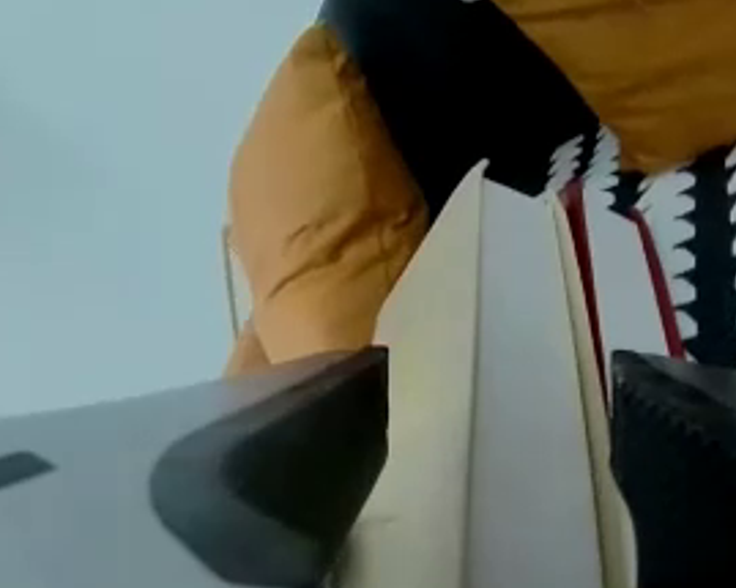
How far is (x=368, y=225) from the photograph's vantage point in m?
0.35

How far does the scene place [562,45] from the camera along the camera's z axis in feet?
0.48

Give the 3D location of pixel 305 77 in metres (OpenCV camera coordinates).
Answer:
(-0.063, -0.179, 0.335)

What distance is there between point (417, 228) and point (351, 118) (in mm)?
108

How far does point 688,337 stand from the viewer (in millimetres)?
124

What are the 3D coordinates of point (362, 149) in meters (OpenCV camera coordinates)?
(-0.009, -0.117, 0.338)

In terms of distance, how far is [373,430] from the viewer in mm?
102

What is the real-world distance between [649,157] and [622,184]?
0.03 meters

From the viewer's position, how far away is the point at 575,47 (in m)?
0.14

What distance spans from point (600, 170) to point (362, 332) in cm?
23.1

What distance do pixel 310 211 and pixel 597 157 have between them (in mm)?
240

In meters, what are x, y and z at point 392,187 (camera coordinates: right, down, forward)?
(0.018, -0.088, 0.348)

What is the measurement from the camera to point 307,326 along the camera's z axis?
0.39m

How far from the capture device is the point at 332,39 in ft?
1.06

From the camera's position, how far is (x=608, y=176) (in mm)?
207

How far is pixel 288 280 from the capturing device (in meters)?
0.40
